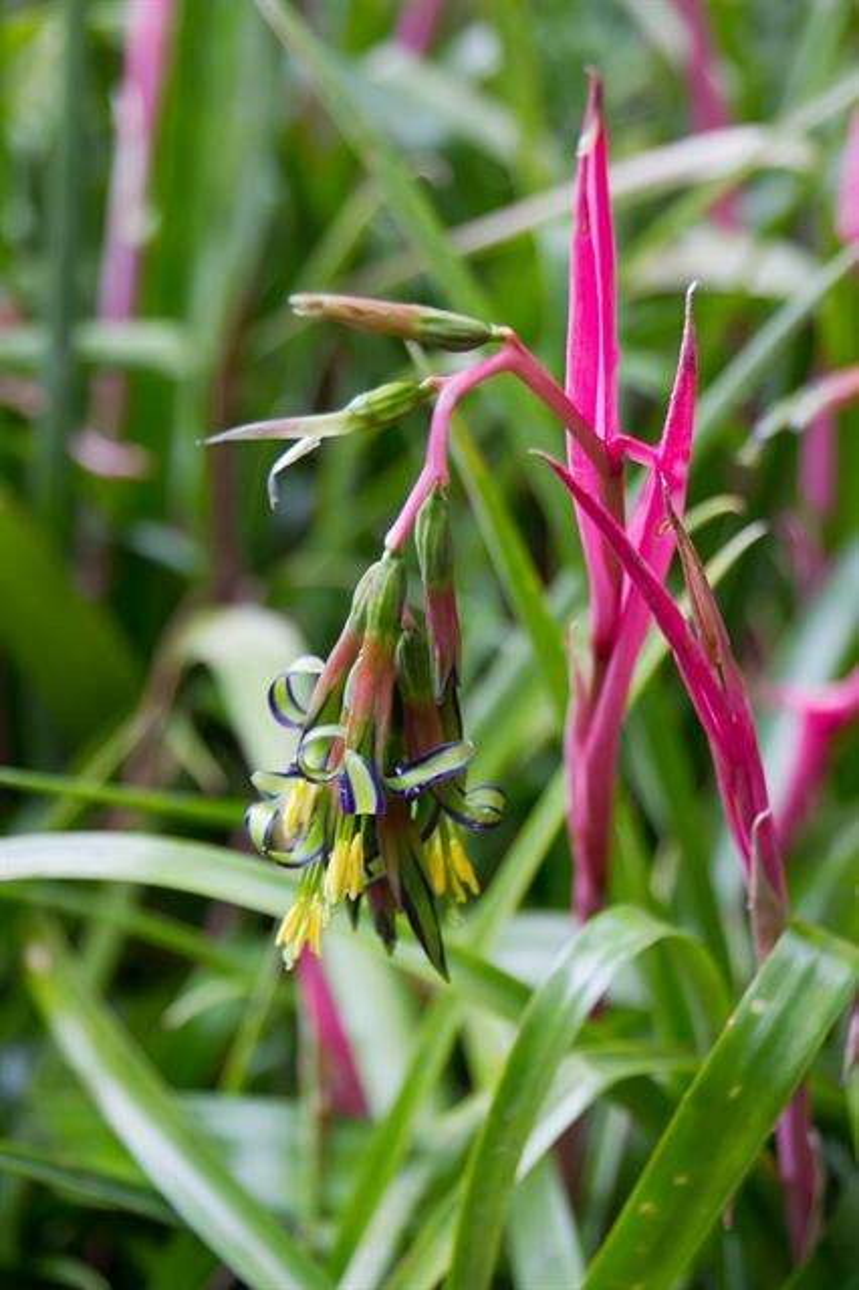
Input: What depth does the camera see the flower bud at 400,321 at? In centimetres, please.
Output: about 48.8 centimetres
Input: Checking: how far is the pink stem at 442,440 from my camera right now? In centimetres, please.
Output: about 48.5 centimetres
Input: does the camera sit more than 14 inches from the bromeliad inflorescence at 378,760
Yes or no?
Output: yes
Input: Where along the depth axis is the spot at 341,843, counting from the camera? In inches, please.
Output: about 19.7 inches
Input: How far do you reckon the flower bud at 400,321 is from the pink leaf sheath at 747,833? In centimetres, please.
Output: about 14.7 centimetres
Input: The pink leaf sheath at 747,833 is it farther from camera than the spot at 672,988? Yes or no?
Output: no
